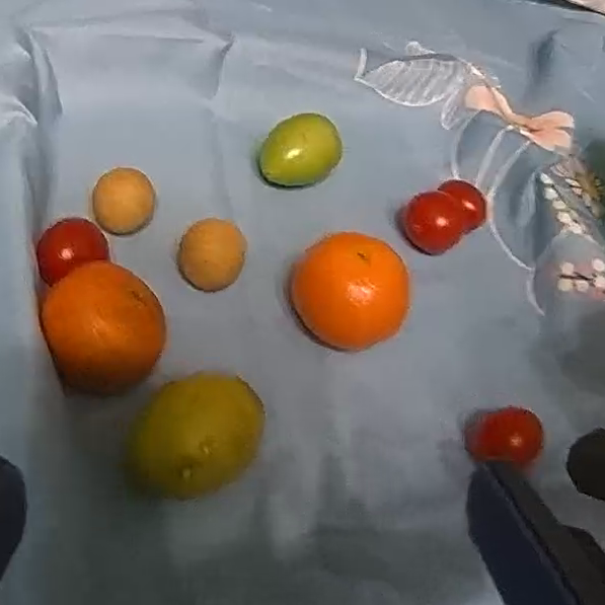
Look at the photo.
Point to a yellow-green lemon, then give the depth in mm.
(195, 434), 171mm
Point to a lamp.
lamp not found
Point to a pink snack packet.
pink snack packet not found
